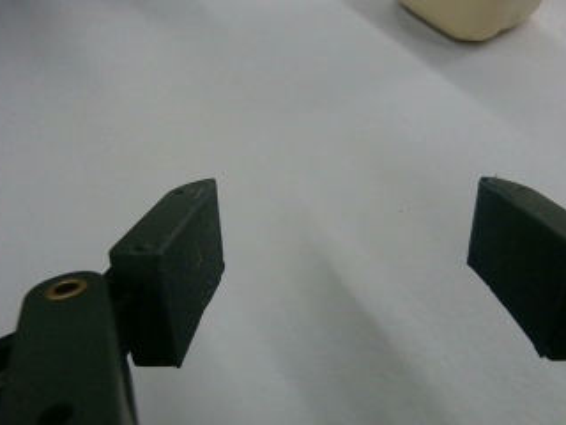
Query: What's the distance from my viewpoint to the spot at pixel (326, 197)? (Unit: cm)
Result: Looking through the camera, the spot at pixel (326, 197) is about 18.0 cm away.
Query: Tell me which of the spot at pixel (345, 335) and the spot at pixel (550, 188) is more distant from the lens.
Result: Of the pair the spot at pixel (345, 335) and the spot at pixel (550, 188), the one farther out is the spot at pixel (550, 188).
Query: Who is nearer to the camera, the spot at pixel (62, 312) or the spot at pixel (333, 395)?
Result: Checking the spot at pixel (62, 312) against the spot at pixel (333, 395), the one with less depth is the spot at pixel (62, 312).
Query: In this image, which is closer: the spot at pixel (370, 224) or the spot at pixel (211, 273)?
Result: When the spot at pixel (370, 224) and the spot at pixel (211, 273) are compared by distance to the camera, the closer is the spot at pixel (211, 273).
Query: Tell me the distance between the spot at pixel (550, 188) and the spot at pixel (333, 395). (Unit: cm)
Result: The segment joining the spot at pixel (550, 188) and the spot at pixel (333, 395) has a length of 14.5 cm.
